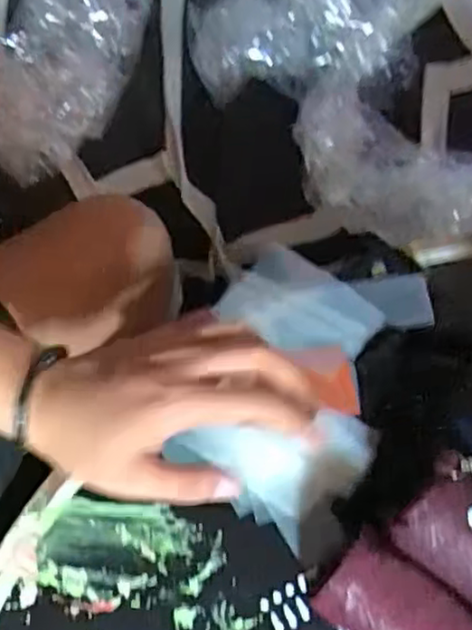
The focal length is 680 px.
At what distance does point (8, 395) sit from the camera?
1.163 ft

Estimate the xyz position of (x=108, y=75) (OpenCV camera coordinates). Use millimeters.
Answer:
(-174, -315, 948)

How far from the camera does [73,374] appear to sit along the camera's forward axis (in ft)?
1.20

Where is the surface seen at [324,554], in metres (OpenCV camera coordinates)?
(0.057, 0.155, 0.427)

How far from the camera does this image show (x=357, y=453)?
0.46 m

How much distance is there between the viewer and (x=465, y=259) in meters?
0.58

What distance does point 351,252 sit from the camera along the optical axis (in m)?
0.56

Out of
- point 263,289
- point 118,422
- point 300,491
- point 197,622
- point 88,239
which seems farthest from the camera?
point 88,239

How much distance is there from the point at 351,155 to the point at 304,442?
1.794ft

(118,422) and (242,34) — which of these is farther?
(242,34)

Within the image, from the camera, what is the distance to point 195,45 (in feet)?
3.25

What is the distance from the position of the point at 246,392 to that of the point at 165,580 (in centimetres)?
14.7

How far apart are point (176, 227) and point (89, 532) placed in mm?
599

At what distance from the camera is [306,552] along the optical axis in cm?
42.9

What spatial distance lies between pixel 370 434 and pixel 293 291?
12.2 cm

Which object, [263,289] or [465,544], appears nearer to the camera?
[465,544]

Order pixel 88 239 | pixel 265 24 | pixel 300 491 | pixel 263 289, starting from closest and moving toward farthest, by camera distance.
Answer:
pixel 300 491
pixel 263 289
pixel 88 239
pixel 265 24

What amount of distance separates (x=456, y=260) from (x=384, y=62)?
467 mm

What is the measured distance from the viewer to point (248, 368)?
361 millimetres

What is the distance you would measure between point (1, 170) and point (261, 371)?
2.288 feet

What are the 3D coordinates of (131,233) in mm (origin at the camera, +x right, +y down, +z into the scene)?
(-87, -66, 569)

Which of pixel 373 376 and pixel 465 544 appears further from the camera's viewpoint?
pixel 373 376

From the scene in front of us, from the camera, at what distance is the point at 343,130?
0.93 meters
